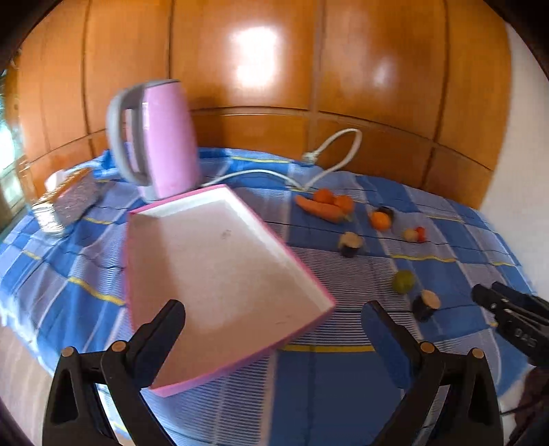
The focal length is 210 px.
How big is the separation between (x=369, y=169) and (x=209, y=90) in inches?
19.10

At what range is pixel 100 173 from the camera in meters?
0.525

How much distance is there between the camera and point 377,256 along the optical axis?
299 mm

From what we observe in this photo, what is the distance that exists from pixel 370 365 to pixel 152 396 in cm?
21.1

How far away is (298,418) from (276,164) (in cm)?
52.3

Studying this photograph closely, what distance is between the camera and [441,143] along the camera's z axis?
436mm

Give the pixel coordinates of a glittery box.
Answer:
(74, 202)

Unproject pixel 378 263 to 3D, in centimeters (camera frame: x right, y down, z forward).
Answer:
(15.9, 3.6, 28.7)

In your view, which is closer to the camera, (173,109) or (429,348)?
(429,348)

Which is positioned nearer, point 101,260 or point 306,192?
point 101,260

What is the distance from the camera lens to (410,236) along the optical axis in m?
0.324

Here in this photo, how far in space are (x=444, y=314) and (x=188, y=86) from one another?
71.0 cm

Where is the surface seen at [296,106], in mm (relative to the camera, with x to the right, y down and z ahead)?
(58, -328, 445)

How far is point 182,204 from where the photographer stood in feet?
1.141

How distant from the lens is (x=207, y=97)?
43.5 cm

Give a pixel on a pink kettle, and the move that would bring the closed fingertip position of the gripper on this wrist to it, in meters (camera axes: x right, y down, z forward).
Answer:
[161,137], offset (-0.192, -0.211, 0.168)

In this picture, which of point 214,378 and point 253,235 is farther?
point 253,235

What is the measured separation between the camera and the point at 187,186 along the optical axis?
0.379 m

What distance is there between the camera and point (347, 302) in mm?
228
